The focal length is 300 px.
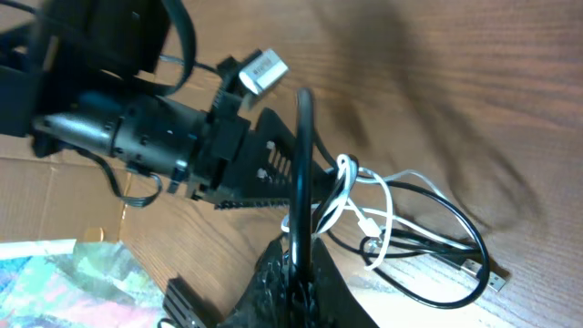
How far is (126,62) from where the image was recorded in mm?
178

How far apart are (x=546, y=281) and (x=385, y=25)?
298 mm

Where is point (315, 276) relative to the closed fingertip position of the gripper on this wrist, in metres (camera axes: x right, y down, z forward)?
(0.006, -0.008, -0.026)

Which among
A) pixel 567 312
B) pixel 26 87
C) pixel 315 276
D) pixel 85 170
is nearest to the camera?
pixel 315 276

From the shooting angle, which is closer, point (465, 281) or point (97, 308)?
point (465, 281)

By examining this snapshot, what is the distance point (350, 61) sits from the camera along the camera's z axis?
38.1 cm

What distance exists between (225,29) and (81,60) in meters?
0.473

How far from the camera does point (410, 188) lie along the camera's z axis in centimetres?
30.6

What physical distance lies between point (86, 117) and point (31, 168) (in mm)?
682

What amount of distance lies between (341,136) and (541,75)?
199 mm

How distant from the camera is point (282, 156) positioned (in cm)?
20.9

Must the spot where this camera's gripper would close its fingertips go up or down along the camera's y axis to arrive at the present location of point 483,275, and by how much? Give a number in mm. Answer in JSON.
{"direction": "down", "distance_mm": 62}

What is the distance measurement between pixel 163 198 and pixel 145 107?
539 millimetres

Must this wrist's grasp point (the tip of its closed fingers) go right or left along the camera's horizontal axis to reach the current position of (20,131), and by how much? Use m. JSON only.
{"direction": "left", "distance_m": 0.140}

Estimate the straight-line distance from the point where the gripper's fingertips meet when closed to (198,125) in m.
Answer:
0.135

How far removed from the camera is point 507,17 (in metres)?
0.270

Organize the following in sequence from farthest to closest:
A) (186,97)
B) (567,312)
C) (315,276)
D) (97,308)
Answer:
(97,308), (186,97), (567,312), (315,276)

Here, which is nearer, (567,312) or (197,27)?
(567,312)

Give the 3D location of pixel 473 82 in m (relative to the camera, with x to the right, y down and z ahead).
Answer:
(0.178, -0.077, 0.282)

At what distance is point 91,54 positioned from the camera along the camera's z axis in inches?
6.68

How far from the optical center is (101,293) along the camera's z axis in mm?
840

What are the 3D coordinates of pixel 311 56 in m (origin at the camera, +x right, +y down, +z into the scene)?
(0.032, -0.153, 0.428)

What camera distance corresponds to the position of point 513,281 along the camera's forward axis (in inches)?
9.55

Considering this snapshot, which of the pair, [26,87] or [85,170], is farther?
[85,170]

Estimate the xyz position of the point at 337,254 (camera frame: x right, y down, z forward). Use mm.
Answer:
(59, 111, 356)

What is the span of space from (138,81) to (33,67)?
5.4 cm

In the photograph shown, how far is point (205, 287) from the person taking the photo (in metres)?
0.528
